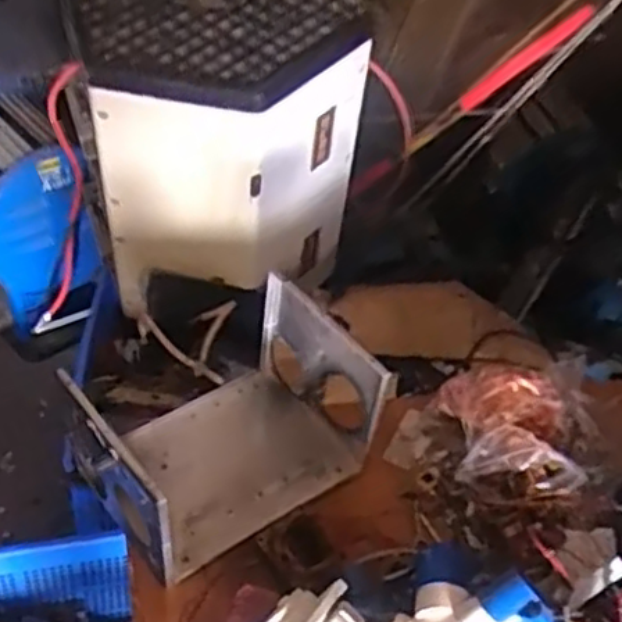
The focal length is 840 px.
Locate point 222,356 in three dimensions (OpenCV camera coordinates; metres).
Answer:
(-0.168, 0.087, 1.576)

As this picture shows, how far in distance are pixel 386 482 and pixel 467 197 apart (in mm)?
1433

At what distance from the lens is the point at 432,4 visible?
1.911 meters

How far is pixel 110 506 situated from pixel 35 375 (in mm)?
1136

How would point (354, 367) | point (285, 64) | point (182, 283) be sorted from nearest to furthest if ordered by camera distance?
point (354, 367), point (285, 64), point (182, 283)

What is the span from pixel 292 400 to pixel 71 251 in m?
0.985

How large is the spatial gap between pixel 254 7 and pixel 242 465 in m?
0.808

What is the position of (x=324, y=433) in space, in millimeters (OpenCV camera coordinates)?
(16, 157, 1065)

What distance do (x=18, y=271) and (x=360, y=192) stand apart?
80.8 centimetres

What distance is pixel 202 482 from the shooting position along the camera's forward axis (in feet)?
3.371

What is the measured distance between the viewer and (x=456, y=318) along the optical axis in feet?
5.528

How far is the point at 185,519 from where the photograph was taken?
0.985m

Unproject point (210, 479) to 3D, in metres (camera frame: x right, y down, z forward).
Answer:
(-0.127, 0.212, 1.031)

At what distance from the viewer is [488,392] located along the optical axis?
1.076 meters

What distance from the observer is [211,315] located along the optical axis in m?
1.638

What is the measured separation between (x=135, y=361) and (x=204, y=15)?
2.326 feet

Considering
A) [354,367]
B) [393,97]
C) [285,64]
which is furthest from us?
[393,97]

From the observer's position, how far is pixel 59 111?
157.5 centimetres

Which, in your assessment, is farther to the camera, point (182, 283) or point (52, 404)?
point (52, 404)

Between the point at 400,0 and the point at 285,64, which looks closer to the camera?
the point at 285,64

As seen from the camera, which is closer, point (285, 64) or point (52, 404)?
point (285, 64)

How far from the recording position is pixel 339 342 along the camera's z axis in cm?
102.5

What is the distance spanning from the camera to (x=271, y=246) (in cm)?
156.5
